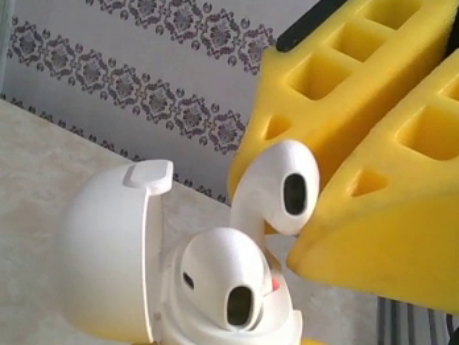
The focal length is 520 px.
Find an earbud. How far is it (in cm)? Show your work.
Pixel: (277, 191)
Opposite edges: (246, 169), (309, 216)
Span in pixels = sqrt((309 - 246)^2 + (216 - 169)^2) = 79 px
Physical span ≈ 1.2 cm
Depth = focal length * physical span / span in pixels = 520 * 1.2 / 79 = 7.9 cm
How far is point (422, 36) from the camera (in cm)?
10.4
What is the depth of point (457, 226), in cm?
8.1
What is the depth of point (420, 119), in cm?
9.1
